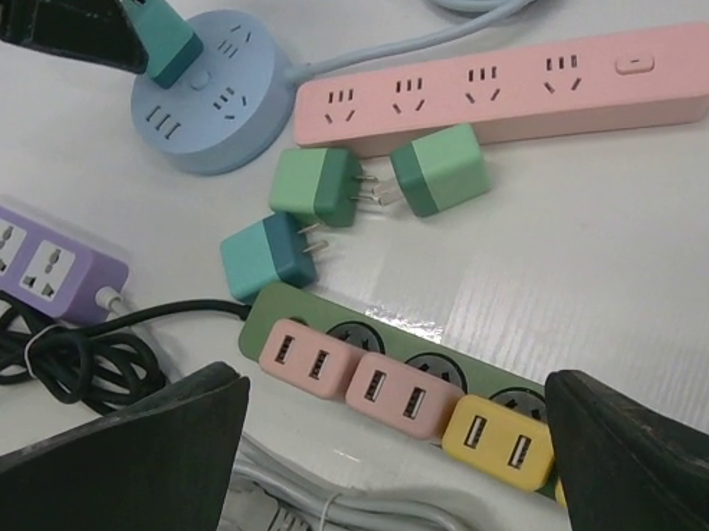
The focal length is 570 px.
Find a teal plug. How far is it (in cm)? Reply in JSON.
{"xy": [271, 251], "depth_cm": 31.7}
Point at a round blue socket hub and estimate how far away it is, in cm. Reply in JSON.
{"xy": [223, 114], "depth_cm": 35.0}
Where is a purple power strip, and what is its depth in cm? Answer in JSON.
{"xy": [25, 258], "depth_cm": 36.5}
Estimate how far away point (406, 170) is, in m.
0.29
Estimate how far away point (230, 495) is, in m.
0.27
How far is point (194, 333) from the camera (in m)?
0.35
